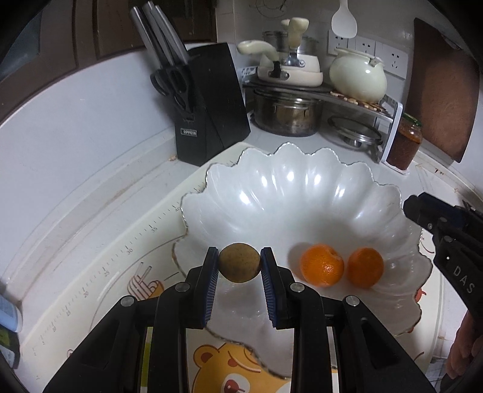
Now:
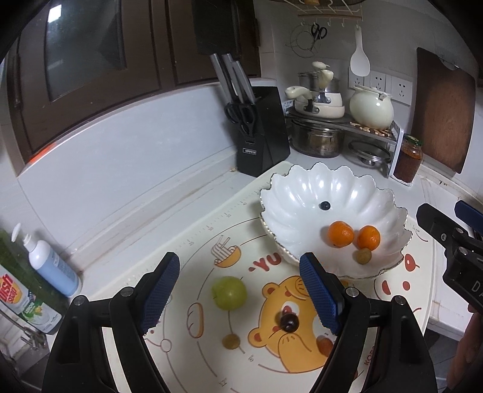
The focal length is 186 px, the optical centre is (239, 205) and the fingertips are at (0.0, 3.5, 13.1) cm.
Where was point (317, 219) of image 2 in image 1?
[283, 232]
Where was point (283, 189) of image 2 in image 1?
[229, 187]
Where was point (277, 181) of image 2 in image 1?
[217, 175]
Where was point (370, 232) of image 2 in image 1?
[368, 259]
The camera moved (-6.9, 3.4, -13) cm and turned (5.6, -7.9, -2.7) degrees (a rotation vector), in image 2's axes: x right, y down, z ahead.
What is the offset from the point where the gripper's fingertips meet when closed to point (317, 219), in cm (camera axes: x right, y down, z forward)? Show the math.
In image 1: (283, 232)
Lens distortion: small
Without the rotation = (283, 232) rotated by (-5.6, 7.9, 2.7) degrees = (311, 255)
Parallax in y = 255 - 219 = 36 px
Pixels from centre = 255 - 205 = 50 px
Depth = (focal length * move down - pixels from centre * move ahead) / parallax = (186 * 3.4 - 50 * (-13)) / 36 = (632.4 - (-650)) / 36 = 1282.4 / 36 = 35.6 cm
Right of the camera ~ 15.9 cm
Down from the camera ~ 2.8 cm
Offset = (right, down, depth) - fingertips = (15.9, 2.8, 35.6) - (0.0, 3.5, 13.1) = (15.9, -0.7, 22.5) cm
Would the fingertips close on that exact spot? no
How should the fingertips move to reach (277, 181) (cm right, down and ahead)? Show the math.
In image 1: (217, 175)
Lens distortion: small
Without the rotation = (217, 175) rotated by (-5.6, 7.9, 2.7) degrees = (244, 193)
Parallax in x = 244 - 277 = -33 px
Pixels from centre = 244 - 239 = 5 px
Depth = (focal length * move right - pixels from centre * move ahead) / parallax = (186 * (-6.9) - 5 * (-13)) / (-33) = (-1283.4 - (-65)) / (-33) = -1218.4 / (-33) = 36.9 cm
Right of the camera ~ 7.8 cm
Down from the camera ~ -4.9 cm
Offset = (right, down, depth) - fingertips = (7.8, -4.9, 36.9) - (0.0, 3.5, 13.1) = (7.8, -8.4, 23.8) cm
Would the fingertips close on that exact spot? no
